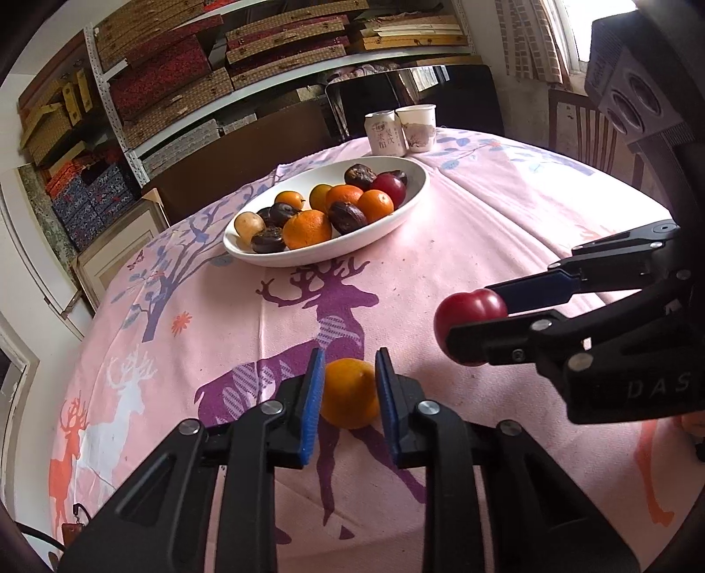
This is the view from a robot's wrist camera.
Q: Tell me the distance from the viewpoint to the small orange located at (350, 399). In centimeters, please.
A: 11.9 cm
Q: For this image, determine the depth of the dark chair located at (418, 93). In centimeters, please.
A: 207.5 cm
Q: Tell me the distance between the camera and the plum located at (462, 309). In centimeters, please.
A: 12.0 cm
